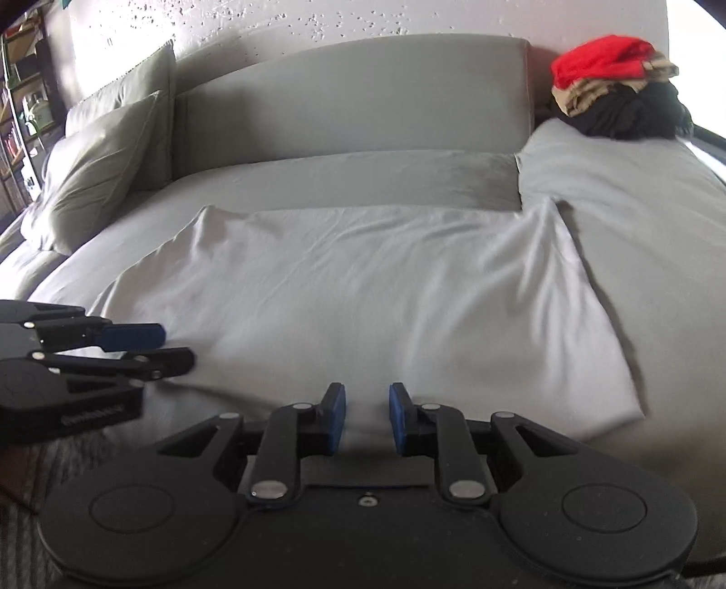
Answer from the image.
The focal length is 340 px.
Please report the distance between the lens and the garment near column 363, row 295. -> 26.4cm
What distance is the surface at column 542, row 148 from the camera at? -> 42.7cm
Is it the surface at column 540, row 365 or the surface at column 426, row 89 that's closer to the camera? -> The surface at column 540, row 365
